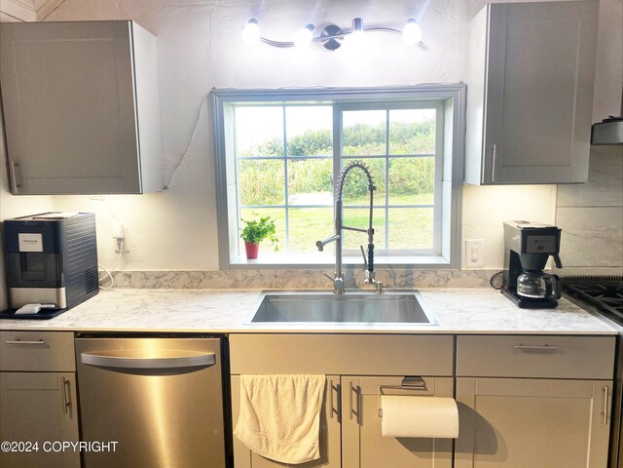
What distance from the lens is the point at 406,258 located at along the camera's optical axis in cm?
246

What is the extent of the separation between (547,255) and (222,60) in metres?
1.75

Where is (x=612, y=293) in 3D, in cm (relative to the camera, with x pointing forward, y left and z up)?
(213, -137, -27)

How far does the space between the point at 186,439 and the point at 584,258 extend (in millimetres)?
2029

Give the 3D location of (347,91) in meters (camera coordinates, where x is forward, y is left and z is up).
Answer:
(2.24, -0.17, 0.68)

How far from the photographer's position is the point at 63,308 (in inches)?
81.5

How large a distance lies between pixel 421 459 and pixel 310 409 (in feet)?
1.61

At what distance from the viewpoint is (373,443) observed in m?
1.87

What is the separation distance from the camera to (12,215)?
2.12 m

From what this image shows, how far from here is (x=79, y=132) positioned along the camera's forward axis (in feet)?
6.73

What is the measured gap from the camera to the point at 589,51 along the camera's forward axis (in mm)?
1907

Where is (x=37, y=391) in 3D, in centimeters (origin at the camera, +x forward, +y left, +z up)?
(193, 113, -65)

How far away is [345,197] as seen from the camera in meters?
2.54

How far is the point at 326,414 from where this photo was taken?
1865 millimetres

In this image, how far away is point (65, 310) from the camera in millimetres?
2074

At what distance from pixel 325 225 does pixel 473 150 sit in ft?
2.83

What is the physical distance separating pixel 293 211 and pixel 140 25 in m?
1.17

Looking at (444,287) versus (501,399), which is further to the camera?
(444,287)

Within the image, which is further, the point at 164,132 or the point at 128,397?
the point at 164,132

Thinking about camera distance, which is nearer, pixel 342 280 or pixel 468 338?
pixel 468 338

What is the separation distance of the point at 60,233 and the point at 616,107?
8.44ft
